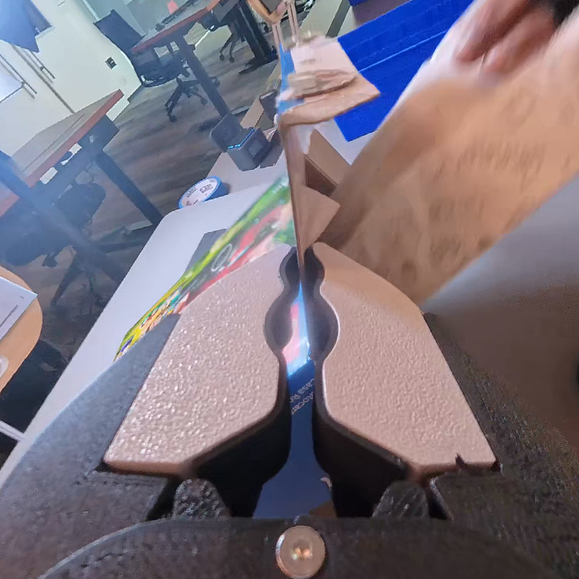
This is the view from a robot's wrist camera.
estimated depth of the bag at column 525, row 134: 12.5cm.
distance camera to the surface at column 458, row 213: 13.7cm.
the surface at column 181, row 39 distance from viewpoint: 288.5cm.
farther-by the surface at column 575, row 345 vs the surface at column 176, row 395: 19.5cm.
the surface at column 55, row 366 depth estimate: 190.0cm.
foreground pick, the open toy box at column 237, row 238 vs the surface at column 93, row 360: The open toy box at column 237, row 238.
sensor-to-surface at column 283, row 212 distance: 27.1cm.
